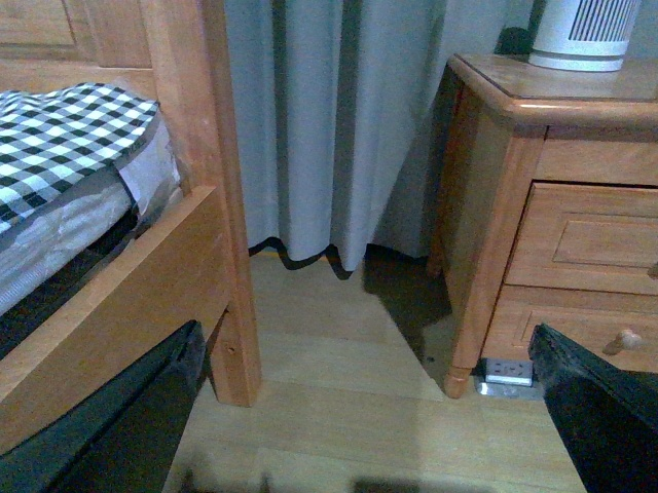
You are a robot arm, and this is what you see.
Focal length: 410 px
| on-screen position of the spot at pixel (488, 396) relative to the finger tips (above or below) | Below. |
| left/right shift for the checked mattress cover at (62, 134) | Left: 0.217 m. |
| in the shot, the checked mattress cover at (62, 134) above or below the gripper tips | Above. |
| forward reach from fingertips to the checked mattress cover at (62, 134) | 0.245 m. |
